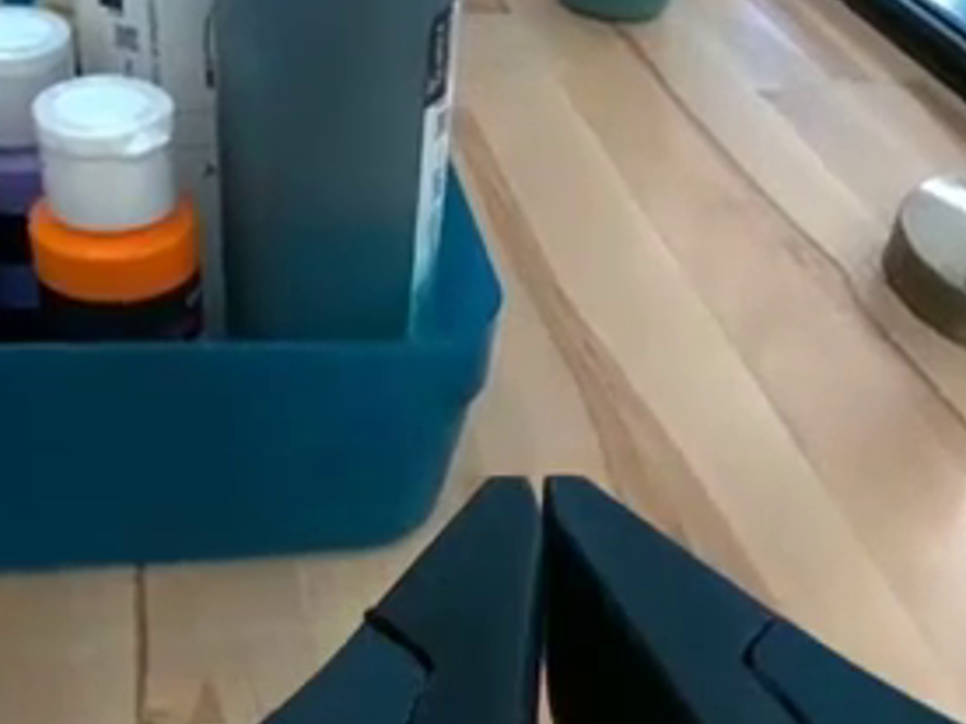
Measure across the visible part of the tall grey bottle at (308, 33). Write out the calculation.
Physical size ≈ 4.7 cm
Edge pixels: (215, 33), (453, 33)
Size in the image = 453 − 215 = 238 px
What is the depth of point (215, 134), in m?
0.257
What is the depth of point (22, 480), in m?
0.232
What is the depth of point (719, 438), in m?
0.312
